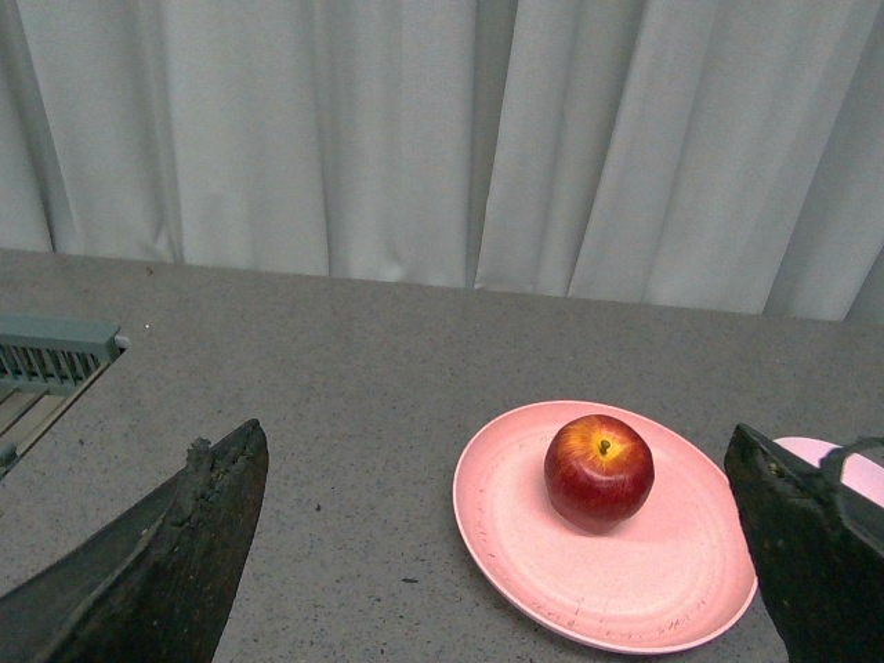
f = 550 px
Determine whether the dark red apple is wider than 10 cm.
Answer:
No
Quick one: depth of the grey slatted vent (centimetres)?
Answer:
60.6
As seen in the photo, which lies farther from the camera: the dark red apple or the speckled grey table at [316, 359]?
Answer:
speckled grey table
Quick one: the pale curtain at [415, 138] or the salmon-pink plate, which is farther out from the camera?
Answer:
pale curtain
